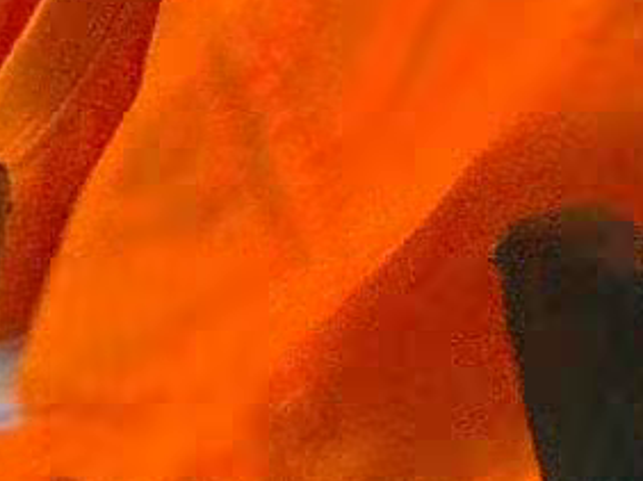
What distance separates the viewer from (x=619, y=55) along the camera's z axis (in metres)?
0.111

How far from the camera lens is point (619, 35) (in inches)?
4.29

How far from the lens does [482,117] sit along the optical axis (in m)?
0.116

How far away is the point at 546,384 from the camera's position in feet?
0.320

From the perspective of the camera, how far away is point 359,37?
0.119 meters

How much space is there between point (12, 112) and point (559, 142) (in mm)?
78

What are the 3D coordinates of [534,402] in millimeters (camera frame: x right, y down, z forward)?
(22, 17, 101)

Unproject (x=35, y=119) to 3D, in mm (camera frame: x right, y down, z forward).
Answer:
(-44, -18, 136)

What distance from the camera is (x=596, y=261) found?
0.089m

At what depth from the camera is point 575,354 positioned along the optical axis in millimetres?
91

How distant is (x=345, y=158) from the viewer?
12.6cm

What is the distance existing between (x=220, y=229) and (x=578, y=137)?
51 millimetres

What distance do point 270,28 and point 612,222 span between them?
0.049m

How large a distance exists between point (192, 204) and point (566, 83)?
5.3 cm

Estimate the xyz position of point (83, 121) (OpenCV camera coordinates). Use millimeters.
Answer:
(-36, -18, 137)

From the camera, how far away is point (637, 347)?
81 mm
